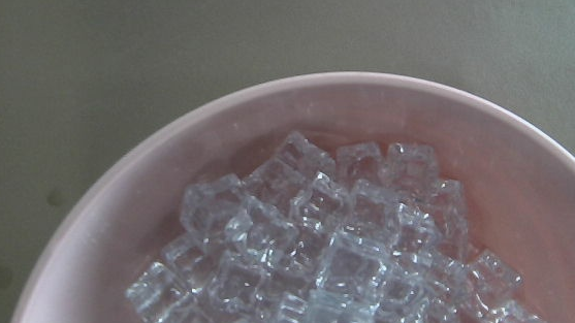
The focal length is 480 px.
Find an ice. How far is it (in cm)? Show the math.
Location: (358, 160)
Endpoints: (336, 167), (382, 162)
Span in pixels = √((382 − 336)² + (167 − 162)²) = 46 px
True span ≈ 2.0 cm
Distance = focal length × true span / span in pixels = 480 × 2.0 / 46 = 20.9 cm
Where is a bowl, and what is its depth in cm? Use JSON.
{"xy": [540, 210], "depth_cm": 17.2}
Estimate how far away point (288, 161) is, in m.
0.20
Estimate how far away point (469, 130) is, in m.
0.16
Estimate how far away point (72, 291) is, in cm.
15.3
